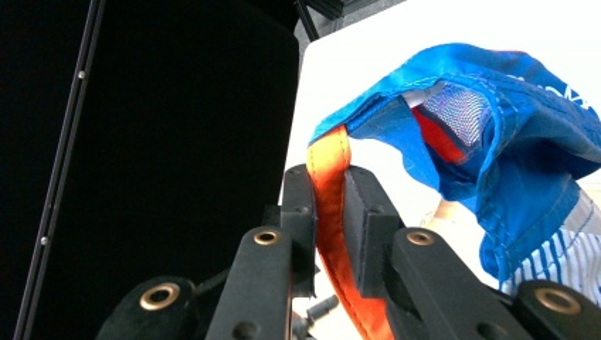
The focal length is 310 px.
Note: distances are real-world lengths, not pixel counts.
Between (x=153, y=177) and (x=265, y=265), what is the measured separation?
123.1 cm

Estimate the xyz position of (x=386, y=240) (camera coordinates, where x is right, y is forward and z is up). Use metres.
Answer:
(0.022, 0.078, -0.018)

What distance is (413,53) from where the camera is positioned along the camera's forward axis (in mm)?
484

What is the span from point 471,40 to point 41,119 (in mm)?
1153

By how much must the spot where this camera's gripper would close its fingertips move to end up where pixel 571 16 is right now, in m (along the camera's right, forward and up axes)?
(0.285, 0.219, 0.172)

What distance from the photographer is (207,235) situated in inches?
51.74

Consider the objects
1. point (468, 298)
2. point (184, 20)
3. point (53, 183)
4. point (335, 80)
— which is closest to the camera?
point (468, 298)

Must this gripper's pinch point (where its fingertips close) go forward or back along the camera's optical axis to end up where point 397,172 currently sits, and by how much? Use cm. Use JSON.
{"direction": "forward", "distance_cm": 35.6}

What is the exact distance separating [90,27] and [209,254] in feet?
3.075

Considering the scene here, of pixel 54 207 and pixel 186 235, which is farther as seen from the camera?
pixel 186 235

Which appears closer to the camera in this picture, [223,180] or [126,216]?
[126,216]

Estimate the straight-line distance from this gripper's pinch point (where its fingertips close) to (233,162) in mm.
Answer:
1311

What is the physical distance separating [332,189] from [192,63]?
1.305m

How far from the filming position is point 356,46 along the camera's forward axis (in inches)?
23.22

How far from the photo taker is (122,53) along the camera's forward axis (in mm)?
1077

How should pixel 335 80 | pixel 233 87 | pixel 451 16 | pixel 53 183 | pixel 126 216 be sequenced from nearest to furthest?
pixel 451 16 < pixel 335 80 < pixel 53 183 < pixel 126 216 < pixel 233 87

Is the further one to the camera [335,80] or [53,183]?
[53,183]

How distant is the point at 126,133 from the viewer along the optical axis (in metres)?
1.096

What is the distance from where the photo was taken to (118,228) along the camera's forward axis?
1.090 m

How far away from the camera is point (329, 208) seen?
0.349ft

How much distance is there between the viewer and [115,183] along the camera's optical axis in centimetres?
108.0

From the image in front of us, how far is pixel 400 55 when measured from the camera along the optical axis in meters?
0.503

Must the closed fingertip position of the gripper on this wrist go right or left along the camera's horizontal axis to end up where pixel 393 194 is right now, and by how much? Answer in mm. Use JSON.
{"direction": "right", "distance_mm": 132}

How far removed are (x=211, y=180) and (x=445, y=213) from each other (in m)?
1.081

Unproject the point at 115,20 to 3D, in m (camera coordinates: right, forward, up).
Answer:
(-0.638, 1.057, 0.517)

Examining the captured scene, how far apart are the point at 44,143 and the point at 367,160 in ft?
3.297

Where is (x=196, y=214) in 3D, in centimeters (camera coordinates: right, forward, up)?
(-43.0, 127.8, -18.7)
